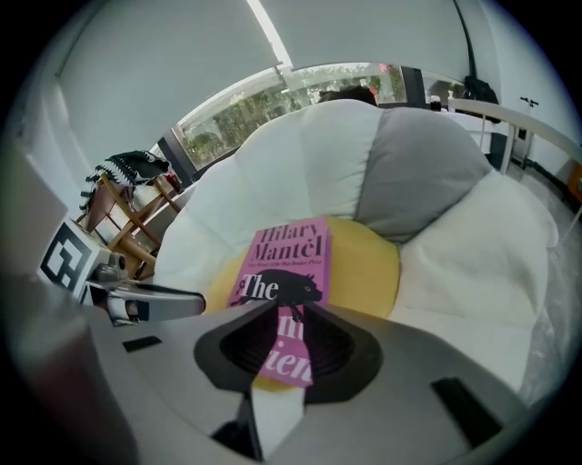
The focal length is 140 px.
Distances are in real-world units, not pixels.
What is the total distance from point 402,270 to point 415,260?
24mm

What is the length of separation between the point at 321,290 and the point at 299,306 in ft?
0.109

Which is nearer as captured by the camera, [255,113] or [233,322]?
[233,322]

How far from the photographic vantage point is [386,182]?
0.219m

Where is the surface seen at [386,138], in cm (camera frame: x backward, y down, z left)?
(-21.5, -19.6, -19.0)

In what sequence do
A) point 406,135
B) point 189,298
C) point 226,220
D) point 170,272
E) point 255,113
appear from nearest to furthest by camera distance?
point 189,298
point 406,135
point 170,272
point 226,220
point 255,113

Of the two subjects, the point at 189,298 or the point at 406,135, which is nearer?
the point at 189,298

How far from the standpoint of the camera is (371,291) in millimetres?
164

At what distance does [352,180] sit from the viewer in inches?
11.48

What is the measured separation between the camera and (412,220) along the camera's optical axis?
19.3cm

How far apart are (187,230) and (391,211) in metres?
0.510

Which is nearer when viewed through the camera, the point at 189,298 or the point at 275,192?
the point at 189,298

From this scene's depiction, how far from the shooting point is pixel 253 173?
1.287 feet

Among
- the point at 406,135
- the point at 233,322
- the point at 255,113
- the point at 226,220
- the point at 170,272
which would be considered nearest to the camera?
the point at 233,322

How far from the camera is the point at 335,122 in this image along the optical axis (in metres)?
0.280

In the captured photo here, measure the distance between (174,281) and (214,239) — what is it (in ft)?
0.519

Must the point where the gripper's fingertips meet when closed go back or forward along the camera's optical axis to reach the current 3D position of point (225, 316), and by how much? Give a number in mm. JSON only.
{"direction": "back", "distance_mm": 40}

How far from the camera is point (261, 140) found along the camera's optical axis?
1.232 feet

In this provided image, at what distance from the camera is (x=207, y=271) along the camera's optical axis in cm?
30.8

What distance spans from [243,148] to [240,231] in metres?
0.278

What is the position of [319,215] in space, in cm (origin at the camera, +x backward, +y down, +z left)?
(-36.6, -5.1, -7.3)

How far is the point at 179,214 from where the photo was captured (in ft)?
1.252

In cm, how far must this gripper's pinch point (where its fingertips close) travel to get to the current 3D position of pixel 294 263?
9.4

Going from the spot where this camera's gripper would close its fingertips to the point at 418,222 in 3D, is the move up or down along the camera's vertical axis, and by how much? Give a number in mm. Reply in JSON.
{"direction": "up", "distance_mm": 74}

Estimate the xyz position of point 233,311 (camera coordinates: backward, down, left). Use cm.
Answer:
(-7.7, 4.9, 3.8)

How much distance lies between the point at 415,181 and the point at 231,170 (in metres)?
0.479

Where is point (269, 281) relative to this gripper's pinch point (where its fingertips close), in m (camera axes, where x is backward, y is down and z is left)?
(-0.092, 0.018, 0.028)
